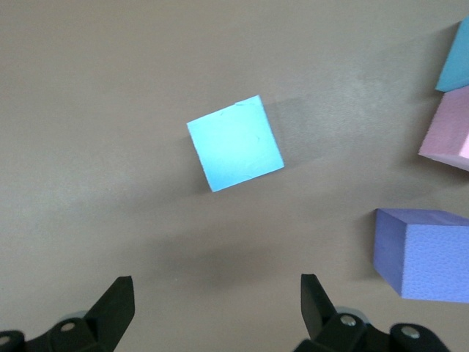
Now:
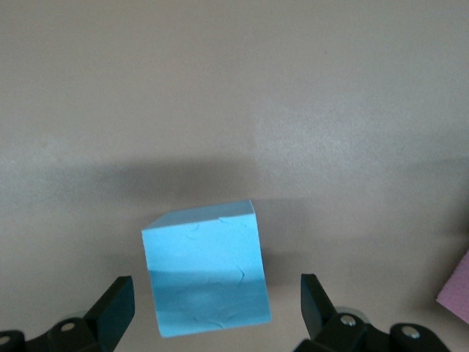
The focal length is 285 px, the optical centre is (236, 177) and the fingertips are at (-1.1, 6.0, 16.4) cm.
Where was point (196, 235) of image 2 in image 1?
[222, 118]
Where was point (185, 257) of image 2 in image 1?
[218, 135]
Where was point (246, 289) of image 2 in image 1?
[262, 147]
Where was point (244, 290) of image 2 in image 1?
[261, 149]
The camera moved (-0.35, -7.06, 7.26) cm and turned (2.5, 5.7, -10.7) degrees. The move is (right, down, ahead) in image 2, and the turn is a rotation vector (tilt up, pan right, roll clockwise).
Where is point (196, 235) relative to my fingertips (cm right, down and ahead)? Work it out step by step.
Same point in image 1: (222, 118)
Lens distortion: small
Corrected for the turn = (222, 118) rotated by (-2.5, -5.7, 10.7) degrees = (204, 126)
Shift in y = 126 - 235 = -109 px
Pixels from centre = 126 - 177 = -51 px
Depth = (focal length * move down - pixels from centre * move ahead) / shift = (285 * (-7.06) - (-51) * 7.26) / (-109) = (-2012.1 - (-370.26)) / (-109) = -1641.84 / (-109) = 15.1 cm
Right of the camera = (x - centre x) * depth / focal length = (196 - 236) * 15.1 / 285 = -2.1 cm
Down from the camera = (y - centre y) * depth / focal length = (235 - 177) * 15.1 / 285 = 3.1 cm
From the fingertips = (right, down, depth) - fingertips = (-2.1, 3.1, 15.1) - (-1.1, 6.0, 16.4) = (-1.0, -2.9, -1.3) cm
Between the fingers? no
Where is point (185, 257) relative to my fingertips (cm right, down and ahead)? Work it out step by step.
Same point in image 1: (218, 135)
Lens distortion: small
Corrected for the turn = (218, 135) rotated by (-2.5, -5.7, 10.7) degrees = (197, 142)
Shift in y = 142 - 257 = -115 px
Pixels from centre = 142 - 177 = -35 px
Depth = (focal length * move down - pixels from centre * move ahead) / shift = (285 * (-7.06) - (-35) * 7.26) / (-115) = (-2012.1 - (-254.1)) / (-115) = -1758 / (-115) = 15.3 cm
Right of the camera = (x - centre x) * depth / focal length = (185 - 236) * 15.3 / 285 = -2.7 cm
Down from the camera = (y - centre y) * depth / focal length = (257 - 177) * 15.3 / 285 = 4.3 cm
From the fingertips = (right, down, depth) - fingertips = (-2.7, 4.3, 15.3) - (-1.1, 6.0, 16.4) = (-1.6, -1.7, -1.1) cm
Between the fingers? maybe
